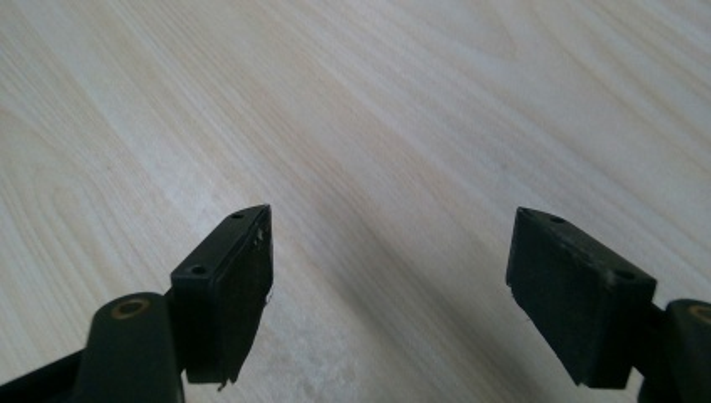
Input: Estimate the extra distance from the camera to the point at [190, 36] compared with the point at [663, 34]. Measure in cm. Leave out the unit.
Output: 3.1
Input: Estimate the extra distance from the camera to the point at [666, 20] compared with the point at [252, 269]. Measure in cm. Leave out the unit.
Output: 4.2
Input: camera to the bare wooden table seen at [403, 101] distance pls
Measure in cm. Leave out the unit.
Output: 13.4
Input: Has the point at [358, 282] got more than 10 cm of space between it and the camera?
Output: yes
Input: the point at [378, 69] further than 9.9 cm from cam
Output: yes
Input: What's the range from the camera to the point at [445, 44] in cm? Leave out the unit.
Output: 13.4
Input: What is the Euclidean distance between the point at [378, 69] and the bare wooden table seen at [403, 101] in cm? Leave out the unit.
Output: 1.6
